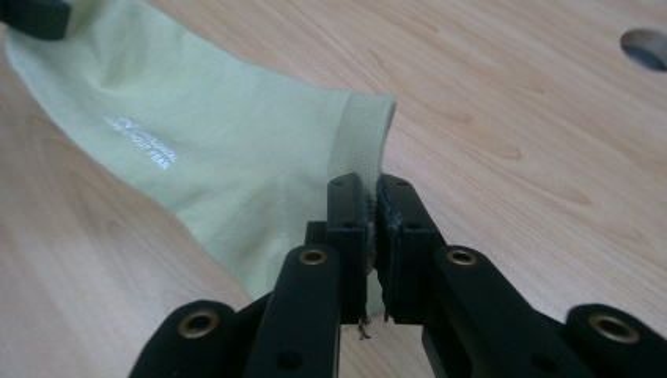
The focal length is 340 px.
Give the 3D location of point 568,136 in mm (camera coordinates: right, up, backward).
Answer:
(170, 38, -245)

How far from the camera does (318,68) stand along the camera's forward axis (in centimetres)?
27.2

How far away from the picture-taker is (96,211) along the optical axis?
218 millimetres

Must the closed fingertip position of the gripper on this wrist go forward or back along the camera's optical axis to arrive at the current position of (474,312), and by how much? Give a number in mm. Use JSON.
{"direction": "back", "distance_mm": 56}

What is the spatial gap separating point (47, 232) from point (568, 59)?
400mm

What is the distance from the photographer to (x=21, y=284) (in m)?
0.197

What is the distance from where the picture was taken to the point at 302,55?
0.911 ft

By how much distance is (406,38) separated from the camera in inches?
11.31

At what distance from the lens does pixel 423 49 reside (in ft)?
0.924

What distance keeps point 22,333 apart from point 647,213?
37.9cm

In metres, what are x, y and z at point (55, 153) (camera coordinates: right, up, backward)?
(-0.193, 0.024, -0.237)

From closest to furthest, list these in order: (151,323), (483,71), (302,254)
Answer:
1. (302,254)
2. (151,323)
3. (483,71)

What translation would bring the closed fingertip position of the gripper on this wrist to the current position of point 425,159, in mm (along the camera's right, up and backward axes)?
(55, 26, -123)

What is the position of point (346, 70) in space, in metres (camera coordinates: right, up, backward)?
(0.011, 0.094, -0.272)

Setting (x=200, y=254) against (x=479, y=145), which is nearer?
(x=200, y=254)

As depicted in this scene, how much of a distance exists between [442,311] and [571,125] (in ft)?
0.807

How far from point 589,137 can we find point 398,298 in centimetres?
24.4

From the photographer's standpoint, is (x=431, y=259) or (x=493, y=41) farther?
(x=493, y=41)

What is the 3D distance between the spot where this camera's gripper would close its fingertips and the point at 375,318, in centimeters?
10.3

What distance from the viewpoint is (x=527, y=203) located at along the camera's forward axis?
221 millimetres

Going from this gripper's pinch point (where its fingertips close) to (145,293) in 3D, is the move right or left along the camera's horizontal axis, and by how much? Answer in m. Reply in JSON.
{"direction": "left", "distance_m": 0.116}

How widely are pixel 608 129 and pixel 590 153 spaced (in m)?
0.028

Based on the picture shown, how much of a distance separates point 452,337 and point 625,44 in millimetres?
346

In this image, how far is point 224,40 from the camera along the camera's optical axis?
286mm

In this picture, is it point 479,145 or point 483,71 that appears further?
point 483,71

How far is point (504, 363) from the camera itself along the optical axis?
0.156ft

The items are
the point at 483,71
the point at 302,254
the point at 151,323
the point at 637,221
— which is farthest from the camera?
the point at 483,71
